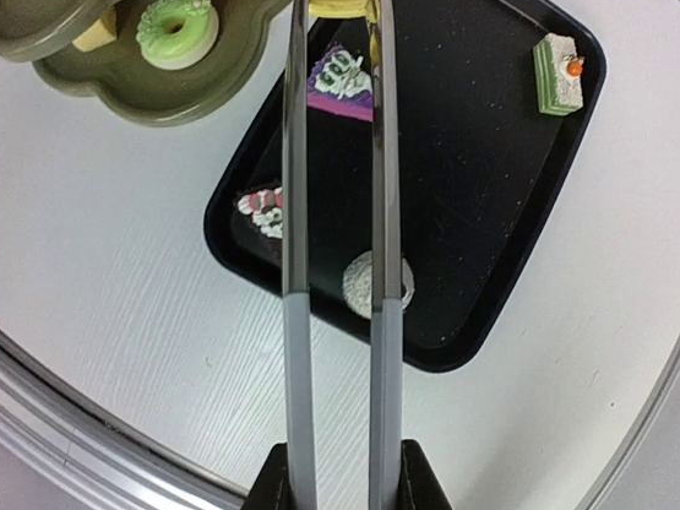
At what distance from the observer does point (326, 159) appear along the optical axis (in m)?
0.33

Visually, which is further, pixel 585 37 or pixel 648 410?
pixel 648 410

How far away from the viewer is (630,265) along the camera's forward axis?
0.34 m

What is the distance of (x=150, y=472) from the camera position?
33.4 cm

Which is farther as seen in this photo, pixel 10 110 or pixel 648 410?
pixel 648 410

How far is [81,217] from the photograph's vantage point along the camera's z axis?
32.5 centimetres

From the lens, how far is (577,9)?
0.33 m

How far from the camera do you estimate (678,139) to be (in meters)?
0.34

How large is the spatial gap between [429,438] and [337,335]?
0.425 feet

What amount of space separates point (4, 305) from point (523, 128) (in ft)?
1.71

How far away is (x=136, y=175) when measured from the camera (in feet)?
1.06

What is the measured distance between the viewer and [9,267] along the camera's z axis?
0.32m

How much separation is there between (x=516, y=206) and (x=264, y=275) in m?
0.22

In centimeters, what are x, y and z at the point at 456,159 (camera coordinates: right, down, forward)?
(9.6, -7.8, 33.3)

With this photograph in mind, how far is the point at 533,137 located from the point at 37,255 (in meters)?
0.47

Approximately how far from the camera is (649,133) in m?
0.34

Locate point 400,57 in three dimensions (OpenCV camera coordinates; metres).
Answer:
(0.050, -0.166, 0.325)

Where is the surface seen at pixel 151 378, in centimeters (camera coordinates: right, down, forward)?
(-16.7, 10.9, 33.7)

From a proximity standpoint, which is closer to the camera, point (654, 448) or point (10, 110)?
point (10, 110)

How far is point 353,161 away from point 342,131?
26 mm

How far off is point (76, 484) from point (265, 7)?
1.589 feet
